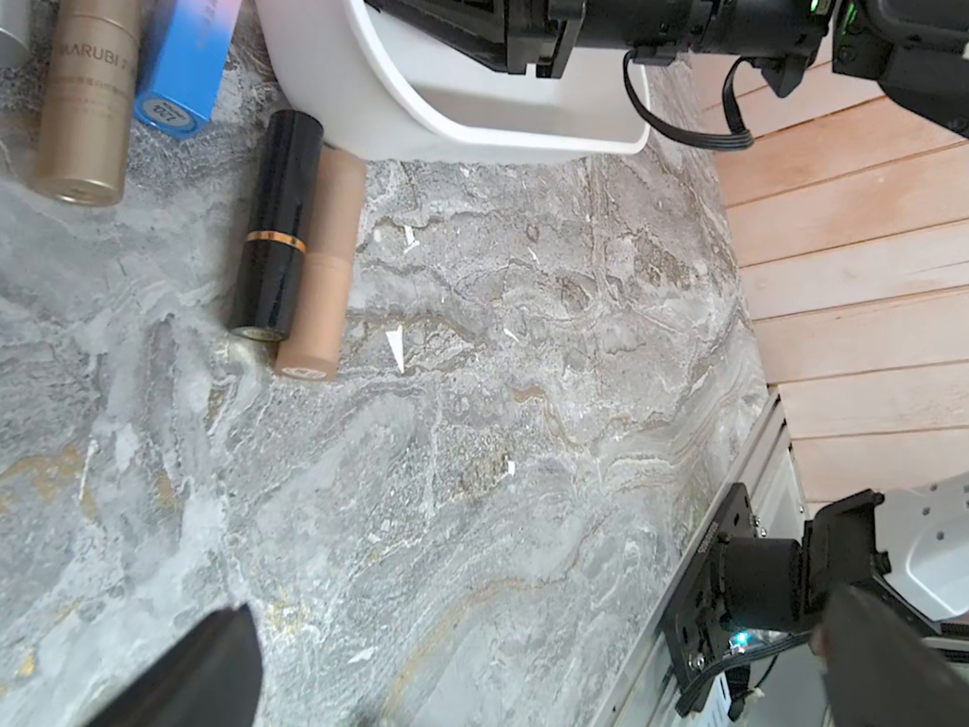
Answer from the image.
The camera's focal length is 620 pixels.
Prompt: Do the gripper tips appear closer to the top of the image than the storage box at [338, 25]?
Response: No.

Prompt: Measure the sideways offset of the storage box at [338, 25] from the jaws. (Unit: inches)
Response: Close to 2.6 inches left.

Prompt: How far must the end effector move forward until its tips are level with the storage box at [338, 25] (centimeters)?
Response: 15.2 centimeters ahead.

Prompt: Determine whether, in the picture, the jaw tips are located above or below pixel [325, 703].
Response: In the picture, the jaw tips are above pixel [325, 703].

